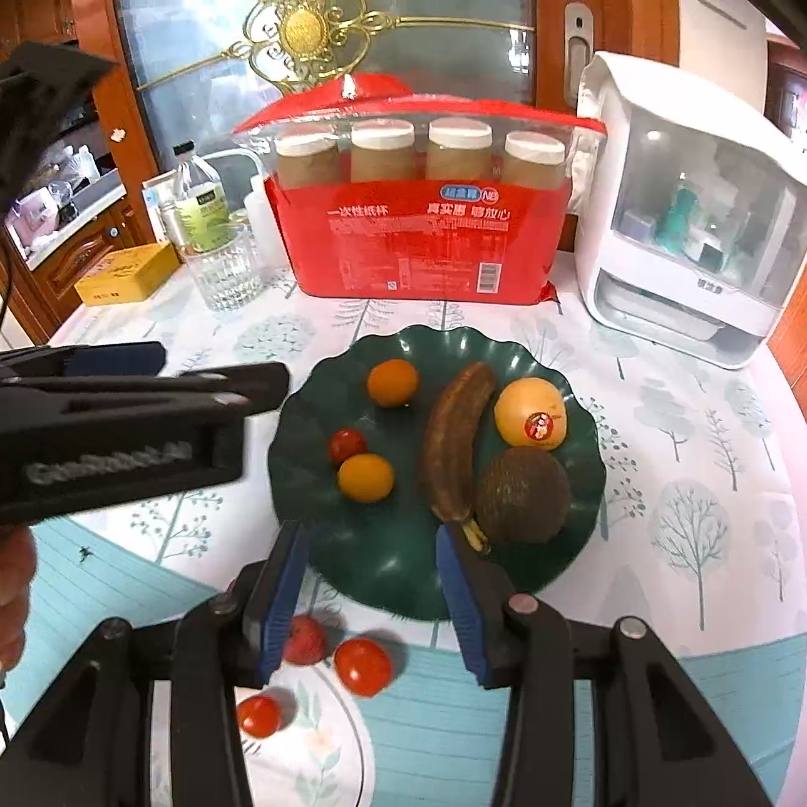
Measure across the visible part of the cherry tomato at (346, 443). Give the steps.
Actual size ≈ 2.7 cm
Opposite edges: (328, 452), (362, 436)
Size in pixels = √((362 - 328)² + (452 - 436)²) = 38 px
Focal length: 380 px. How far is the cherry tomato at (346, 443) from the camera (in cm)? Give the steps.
Depth = focal length × actual size / size in pixels = 380 × 2.7 / 38 = 27.0 cm
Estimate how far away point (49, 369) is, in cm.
11.2
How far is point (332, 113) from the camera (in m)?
0.242
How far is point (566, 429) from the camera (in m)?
0.263
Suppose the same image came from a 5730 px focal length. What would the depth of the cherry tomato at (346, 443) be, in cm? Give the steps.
Depth = focal length × actual size / size in pixels = 5730 × 2.7 / 38 = 407.1 cm
